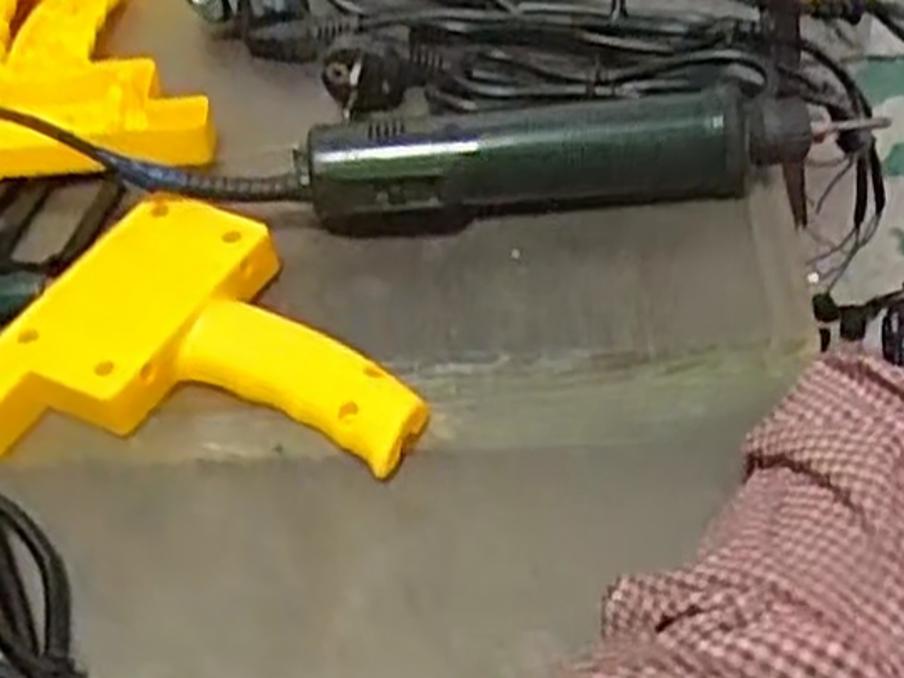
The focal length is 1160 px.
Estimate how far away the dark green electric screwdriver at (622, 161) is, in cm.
50.5
